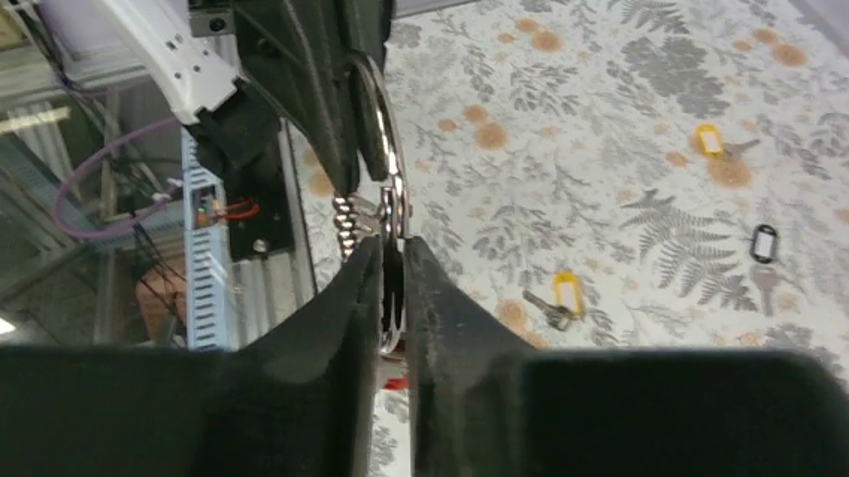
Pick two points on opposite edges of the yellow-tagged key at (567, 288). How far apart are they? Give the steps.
Actual size ≈ 4.0 cm
Edges: (565, 271), (570, 311)
Size in pixels = √((570 − 565)² + (311 − 271)²) = 40 px
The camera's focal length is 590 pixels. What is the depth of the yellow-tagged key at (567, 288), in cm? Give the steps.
Distance = focal length × actual size / size in pixels = 590 × 4.0 / 40 = 59.0 cm
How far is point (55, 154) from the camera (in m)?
0.75
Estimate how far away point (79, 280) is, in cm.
63.2
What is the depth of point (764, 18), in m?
0.78
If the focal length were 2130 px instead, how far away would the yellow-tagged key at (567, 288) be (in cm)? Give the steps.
Distance = focal length × actual size / size in pixels = 2130 × 4.0 / 40 = 213.0 cm
